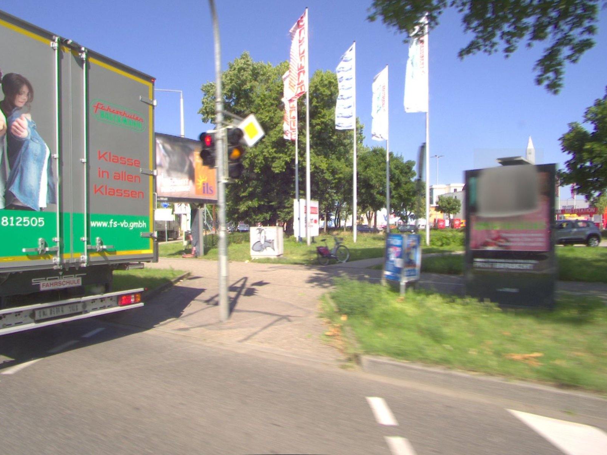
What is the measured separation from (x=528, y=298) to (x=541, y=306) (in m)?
0.22

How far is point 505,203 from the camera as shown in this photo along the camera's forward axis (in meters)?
6.69

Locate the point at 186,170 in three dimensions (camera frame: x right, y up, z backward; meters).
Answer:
(-5.41, 2.54, -16.94)

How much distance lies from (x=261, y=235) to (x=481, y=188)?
960 cm

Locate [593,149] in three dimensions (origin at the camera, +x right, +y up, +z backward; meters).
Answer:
(13.17, 3.42, -17.76)

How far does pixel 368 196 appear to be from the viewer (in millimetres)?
35929

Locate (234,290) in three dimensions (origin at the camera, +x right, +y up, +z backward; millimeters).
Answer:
(-1650, -1438, -8765)

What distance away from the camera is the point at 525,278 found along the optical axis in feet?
21.5

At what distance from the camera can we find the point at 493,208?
679cm

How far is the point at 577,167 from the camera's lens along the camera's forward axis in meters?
17.3

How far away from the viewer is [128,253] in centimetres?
468

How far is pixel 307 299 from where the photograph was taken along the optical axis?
303 inches

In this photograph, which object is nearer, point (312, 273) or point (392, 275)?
point (392, 275)

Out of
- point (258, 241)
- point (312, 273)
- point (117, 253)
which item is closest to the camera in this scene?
point (117, 253)

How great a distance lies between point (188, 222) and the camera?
30661 millimetres

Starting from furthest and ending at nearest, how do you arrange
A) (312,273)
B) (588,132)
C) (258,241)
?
(588,132) > (258,241) > (312,273)

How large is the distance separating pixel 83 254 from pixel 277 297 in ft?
14.5

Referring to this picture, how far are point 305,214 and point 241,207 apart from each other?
84.7 feet

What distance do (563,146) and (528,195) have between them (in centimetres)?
1392

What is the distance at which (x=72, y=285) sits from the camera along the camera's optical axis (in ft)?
14.1

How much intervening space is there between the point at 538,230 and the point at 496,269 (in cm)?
90

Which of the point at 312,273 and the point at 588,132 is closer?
the point at 312,273
